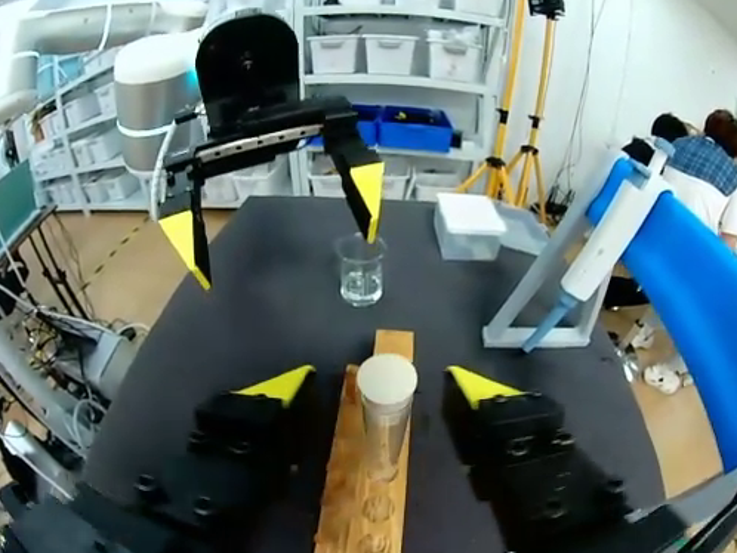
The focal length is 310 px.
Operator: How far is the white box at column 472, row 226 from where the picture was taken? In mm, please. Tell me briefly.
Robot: About 481 millimeters from the camera.
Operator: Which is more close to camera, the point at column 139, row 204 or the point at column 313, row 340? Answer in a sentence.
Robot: I'd say the point at column 313, row 340.
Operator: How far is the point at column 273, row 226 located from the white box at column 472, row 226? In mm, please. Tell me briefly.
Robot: Approximately 376 millimeters.
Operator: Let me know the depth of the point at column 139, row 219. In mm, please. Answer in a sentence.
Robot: I'd estimate 2147 millimeters.
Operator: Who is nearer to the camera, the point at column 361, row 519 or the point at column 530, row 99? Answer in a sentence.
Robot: The point at column 361, row 519 sits closer.
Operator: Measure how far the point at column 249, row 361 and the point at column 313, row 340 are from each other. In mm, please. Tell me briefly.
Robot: 87 millimeters
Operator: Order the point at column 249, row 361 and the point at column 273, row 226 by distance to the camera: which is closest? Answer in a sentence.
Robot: The point at column 249, row 361 is the nearer one.
